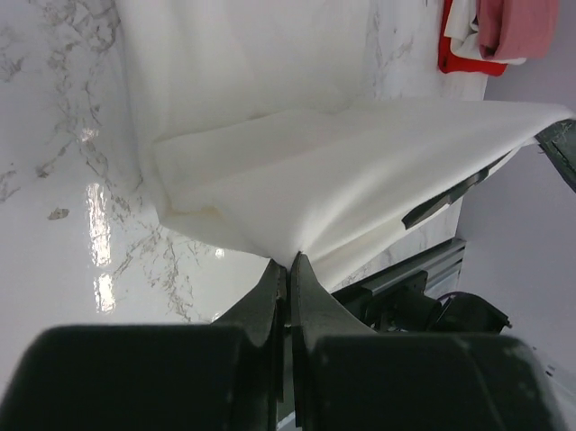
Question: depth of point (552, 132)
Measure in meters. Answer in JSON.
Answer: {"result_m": 0.244}

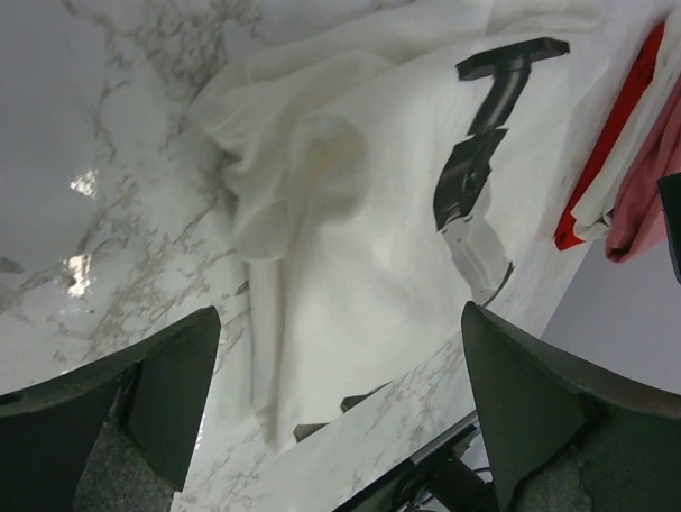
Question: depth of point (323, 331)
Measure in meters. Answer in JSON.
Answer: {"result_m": 0.201}

